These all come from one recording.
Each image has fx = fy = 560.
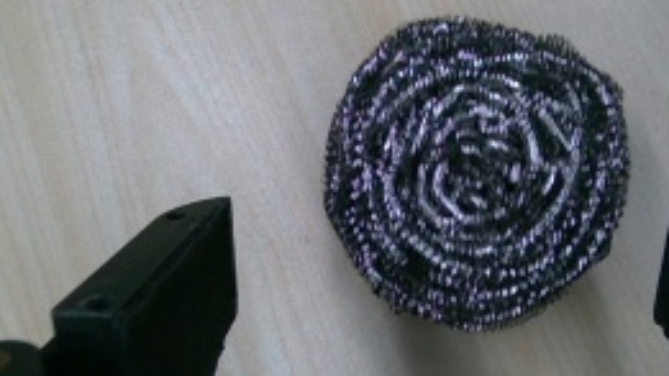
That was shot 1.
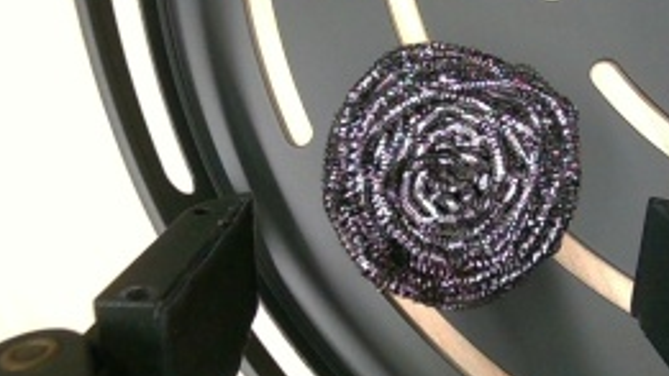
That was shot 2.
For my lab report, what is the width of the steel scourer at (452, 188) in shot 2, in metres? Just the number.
0.054
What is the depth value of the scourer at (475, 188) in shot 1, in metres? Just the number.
0.096
